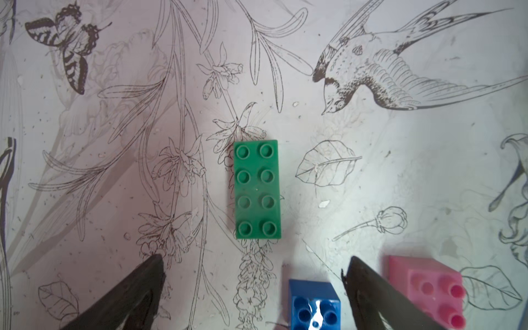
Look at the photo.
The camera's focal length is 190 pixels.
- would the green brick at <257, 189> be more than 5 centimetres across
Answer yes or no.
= No
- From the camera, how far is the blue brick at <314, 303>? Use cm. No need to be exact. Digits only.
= 12
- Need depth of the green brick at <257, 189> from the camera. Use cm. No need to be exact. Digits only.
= 13
